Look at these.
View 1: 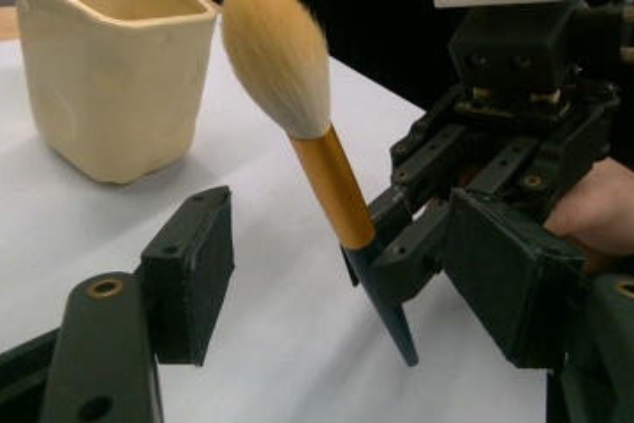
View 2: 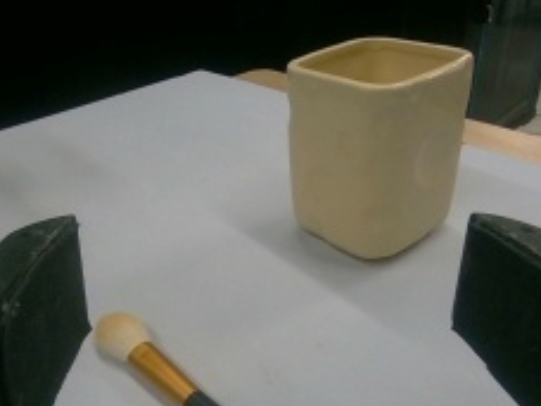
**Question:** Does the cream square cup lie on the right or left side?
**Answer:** right

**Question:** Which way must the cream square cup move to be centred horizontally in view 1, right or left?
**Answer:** right

